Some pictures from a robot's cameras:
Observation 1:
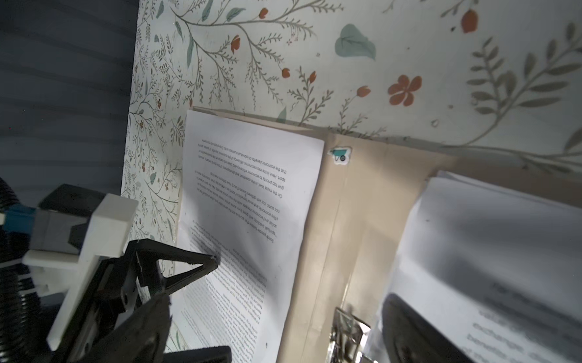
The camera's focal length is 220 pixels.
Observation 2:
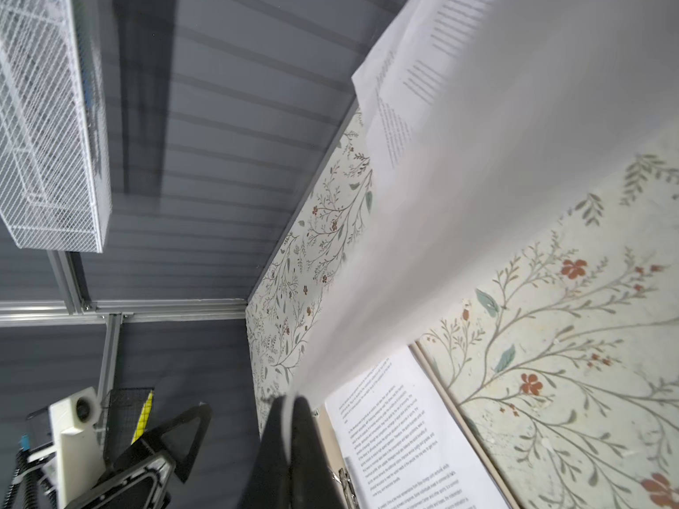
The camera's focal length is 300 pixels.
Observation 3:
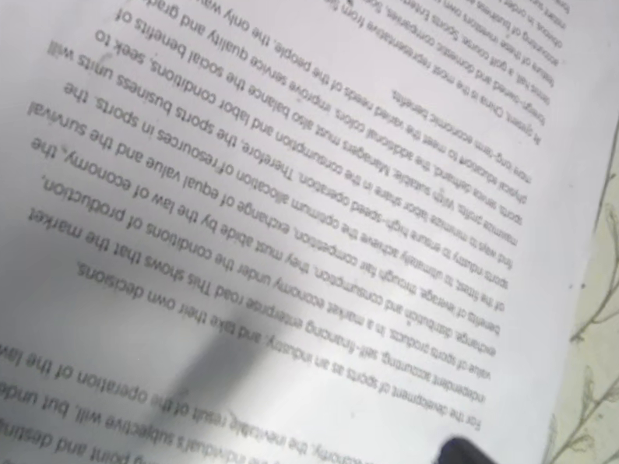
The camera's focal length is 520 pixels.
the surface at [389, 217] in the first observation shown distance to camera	13.3 centimetres
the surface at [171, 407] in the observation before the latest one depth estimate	72.5 centimetres
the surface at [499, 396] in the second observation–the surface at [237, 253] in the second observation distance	62.6 centimetres
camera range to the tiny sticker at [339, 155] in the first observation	15.5 centimetres
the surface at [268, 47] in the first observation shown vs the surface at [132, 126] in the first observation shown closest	the surface at [268, 47] in the first observation shown
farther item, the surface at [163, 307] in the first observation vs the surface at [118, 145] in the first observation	the surface at [118, 145] in the first observation
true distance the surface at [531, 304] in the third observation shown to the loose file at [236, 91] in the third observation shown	11.7 centimetres
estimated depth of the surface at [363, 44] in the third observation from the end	14.3 centimetres
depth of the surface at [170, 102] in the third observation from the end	32.0 centimetres
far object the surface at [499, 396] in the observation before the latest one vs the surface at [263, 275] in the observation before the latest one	the surface at [263, 275] in the observation before the latest one
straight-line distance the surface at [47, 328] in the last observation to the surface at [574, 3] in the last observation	19.3 centimetres
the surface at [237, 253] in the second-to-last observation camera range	74.6 centimetres
